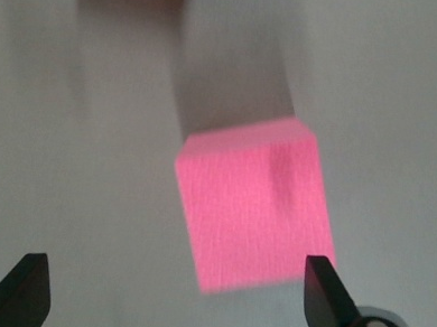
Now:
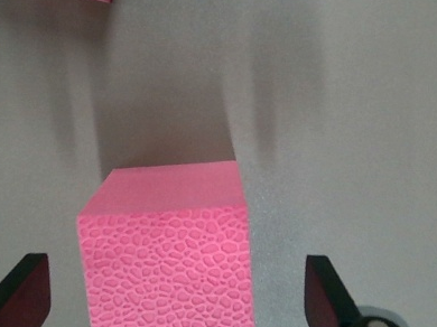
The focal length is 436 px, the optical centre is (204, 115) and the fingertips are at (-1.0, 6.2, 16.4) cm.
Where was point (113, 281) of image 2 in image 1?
[209, 214]
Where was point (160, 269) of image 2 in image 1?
[248, 200]
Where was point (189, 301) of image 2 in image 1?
[275, 226]
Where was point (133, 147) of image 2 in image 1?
[207, 115]
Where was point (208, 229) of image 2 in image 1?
[285, 164]
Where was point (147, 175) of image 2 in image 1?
[221, 135]
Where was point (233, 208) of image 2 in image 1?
[304, 143]
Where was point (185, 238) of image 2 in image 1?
[266, 174]
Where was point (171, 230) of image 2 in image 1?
[254, 167]
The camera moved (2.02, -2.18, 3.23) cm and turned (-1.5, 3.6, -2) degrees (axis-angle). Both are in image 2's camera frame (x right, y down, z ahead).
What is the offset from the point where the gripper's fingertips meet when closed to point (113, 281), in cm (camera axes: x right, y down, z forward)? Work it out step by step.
Match in image 1: (209, 214)
Lens distortion: small
With the camera's turn undone = (209, 214) rotated by (1.5, -3.6, 2) degrees = (178, 202)
Parallax in y = 202 - 281 = -79 px
Pixels from centre = 202 - 115 = 87 px
Depth = (focal length · move down - pixels from centre · move ahead) / parallax = (436 · (-2.18) - 87 · 3.23) / (-79) = (-950.48 - 281.01) / (-79) = -1231.49 / (-79) = 15.6 cm
Right of the camera = (x - centre x) · depth / focal length = (113 - 204) · 15.6 / 436 = -3.3 cm
Down from the camera = (y - centre y) · depth / focal length = (281 - 115) · 15.6 / 436 = 5.9 cm
Offset = (right, down, depth) - fingertips = (-3.3, 5.9, 15.6) - (-1.0, 6.2, 16.4) = (-2.3, -0.3, -0.8) cm
Between the fingers? maybe
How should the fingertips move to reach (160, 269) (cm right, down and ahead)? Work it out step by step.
Match in image 1: (248, 200)
Lens distortion: small
With the camera's turn undone = (248, 200) rotated by (1.5, -3.6, 2) degrees = (218, 189)
Parallax in y = 189 - 269 = -80 px
Pixels from centre = 189 - 115 = 74 px
Depth = (focal length · move down - pixels from centre · move ahead) / parallax = (436 · (-2.18) - 74 · 3.23) / (-80) = (-950.48 - 239.02) / (-80) = -1189.5 / (-80) = 14.9 cm
Right of the camera = (x - centre x) · depth / focal length = (160 - 204) · 14.9 / 436 = -1.5 cm
Down from the camera = (y - centre y) · depth / focal length = (269 - 115) · 14.9 / 436 = 5.3 cm
Offset = (right, down, depth) - fingertips = (-1.5, 5.3, 14.9) - (-1.0, 6.2, 16.4) = (-0.5, -0.9, -1.5) cm
Between the fingers? maybe
